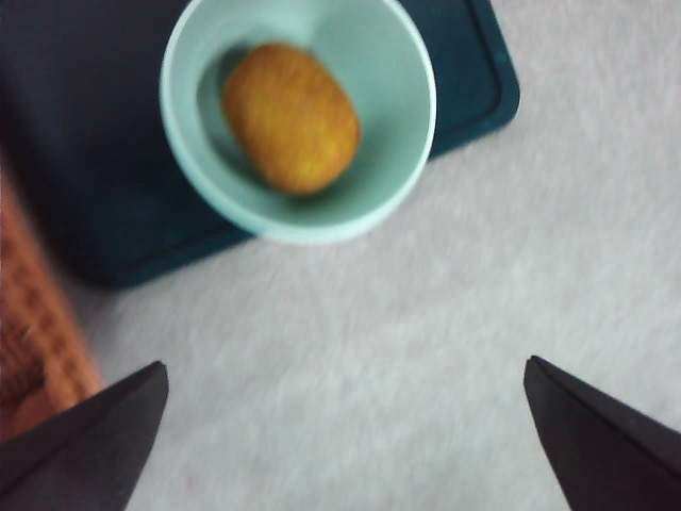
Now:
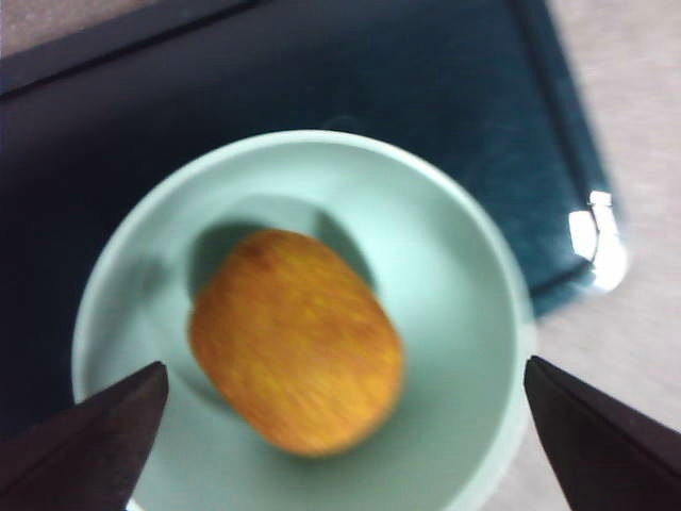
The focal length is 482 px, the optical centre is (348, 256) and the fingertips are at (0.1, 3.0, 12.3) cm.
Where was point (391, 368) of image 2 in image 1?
[351, 131]
